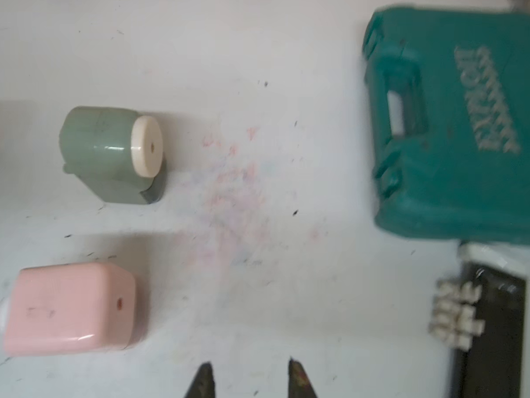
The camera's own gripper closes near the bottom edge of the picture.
Q1. Does the end effector need a leftward or rightward shift to align with the black bit holder seen at <483, 367>?
A1. Easy: right.

Q2. How much reach is still needed along the approach axis to get level with the black bit holder seen at <483, 367>, in cm?
A2. Close to 9.3 centimetres.

